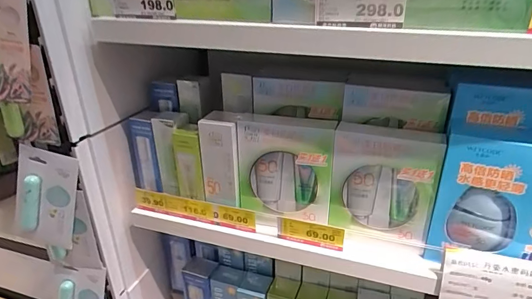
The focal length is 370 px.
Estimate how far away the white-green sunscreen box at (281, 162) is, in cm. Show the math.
Endpoints: (287, 116), (287, 217)
Actual size ~ 14.8 cm
Size in pixels = 217 - 116 = 101 px
Depth = focal length * actual size / size in pixels = 370 * 14.8 / 101 = 54.2 cm
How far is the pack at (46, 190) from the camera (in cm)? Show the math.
Endpoints: (50, 151), (42, 243)
Actual size ~ 12.7 cm
Size in pixels = sqrt((50 - 42)**2 + (243 - 151)**2) = 92 px
Depth = focal length * actual size / size in pixels = 370 * 12.7 / 92 = 51.1 cm
